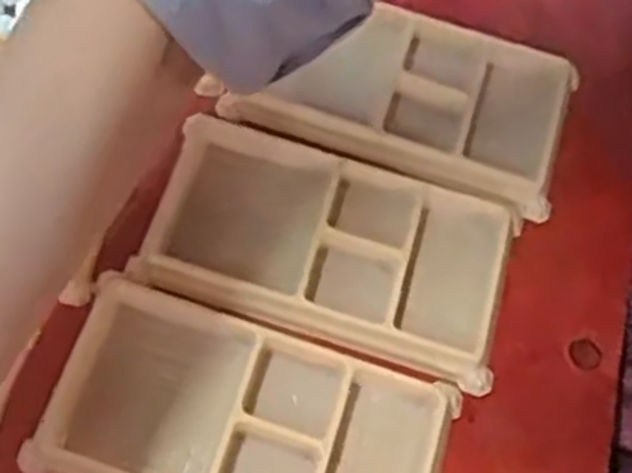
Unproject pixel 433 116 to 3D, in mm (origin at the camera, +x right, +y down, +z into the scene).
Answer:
(47, -50, 390)

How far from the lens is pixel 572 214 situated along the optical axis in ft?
1.26

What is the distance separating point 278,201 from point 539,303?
0.352 ft

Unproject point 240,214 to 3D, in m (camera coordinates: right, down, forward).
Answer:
(-0.030, -0.008, 0.352)

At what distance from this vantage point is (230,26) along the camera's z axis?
0.815 feet

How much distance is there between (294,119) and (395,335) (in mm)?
100

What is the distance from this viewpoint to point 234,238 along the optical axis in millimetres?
345

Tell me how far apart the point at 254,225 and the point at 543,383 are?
0.12 meters

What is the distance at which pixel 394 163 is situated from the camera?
0.37 m

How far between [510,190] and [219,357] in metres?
0.14

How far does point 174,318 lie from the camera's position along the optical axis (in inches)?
12.78

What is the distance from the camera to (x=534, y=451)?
0.33 meters

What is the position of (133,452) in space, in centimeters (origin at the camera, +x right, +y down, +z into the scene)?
(-6.4, 7.6, 30.5)

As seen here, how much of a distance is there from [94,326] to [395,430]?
11.4 centimetres

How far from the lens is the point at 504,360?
13.48 inches

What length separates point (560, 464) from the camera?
327mm

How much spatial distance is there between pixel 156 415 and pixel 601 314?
17.6 centimetres

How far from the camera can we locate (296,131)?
366 millimetres
